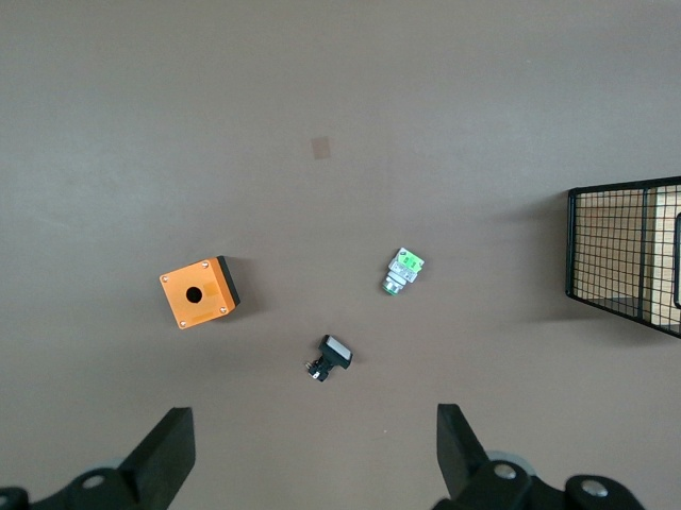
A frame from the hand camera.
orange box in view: yep
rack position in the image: (629, 255)
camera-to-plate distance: can't see any plate
